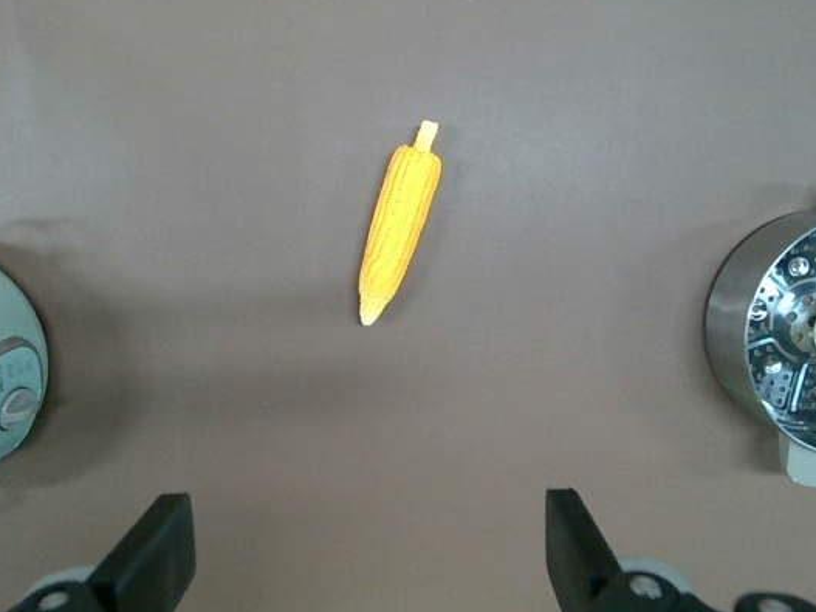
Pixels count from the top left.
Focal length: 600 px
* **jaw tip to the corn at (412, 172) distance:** 45 centimeters
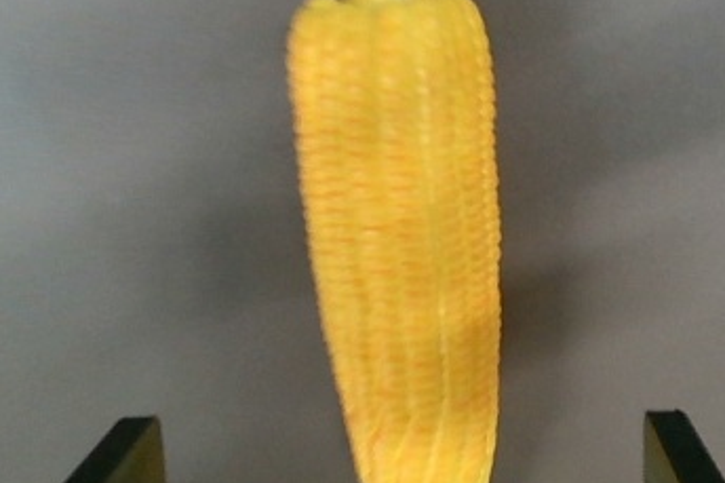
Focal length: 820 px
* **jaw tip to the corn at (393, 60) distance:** 8 centimeters
